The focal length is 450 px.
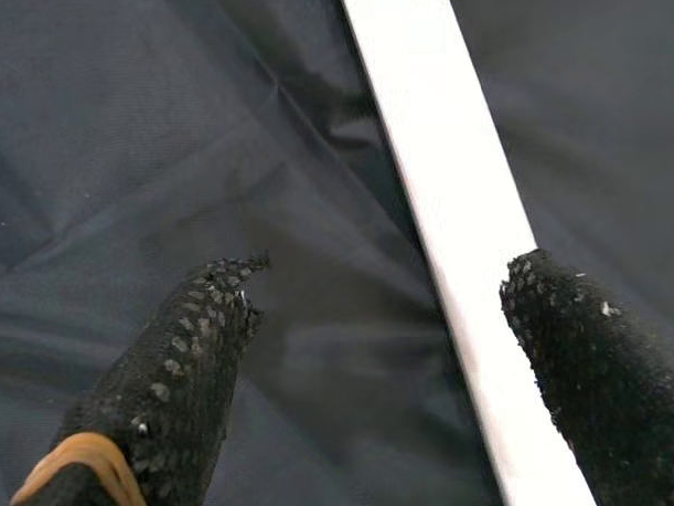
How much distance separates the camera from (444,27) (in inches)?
6.02

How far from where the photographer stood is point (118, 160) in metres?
0.164

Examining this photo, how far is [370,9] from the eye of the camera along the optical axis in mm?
159

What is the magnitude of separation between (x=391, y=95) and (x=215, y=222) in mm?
79

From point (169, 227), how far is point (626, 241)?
167mm

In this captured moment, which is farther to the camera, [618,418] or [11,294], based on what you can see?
[11,294]

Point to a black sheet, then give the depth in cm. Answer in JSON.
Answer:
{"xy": [153, 150], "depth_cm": 16.5}

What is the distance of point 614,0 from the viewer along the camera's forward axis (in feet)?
0.557

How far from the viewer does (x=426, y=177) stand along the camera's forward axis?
15.7 centimetres

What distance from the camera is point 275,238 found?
166mm

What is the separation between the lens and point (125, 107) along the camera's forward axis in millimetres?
163

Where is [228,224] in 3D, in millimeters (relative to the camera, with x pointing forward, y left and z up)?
(167, 40, 10)

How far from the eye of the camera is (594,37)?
17.0 centimetres

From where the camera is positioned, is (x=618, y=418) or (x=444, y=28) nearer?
(x=618, y=418)

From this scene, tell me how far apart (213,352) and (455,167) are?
112mm

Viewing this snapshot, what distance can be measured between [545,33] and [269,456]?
19.0cm

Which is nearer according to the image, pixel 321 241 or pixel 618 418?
pixel 618 418

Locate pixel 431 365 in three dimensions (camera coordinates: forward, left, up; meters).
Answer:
(0.161, -0.034, -0.040)
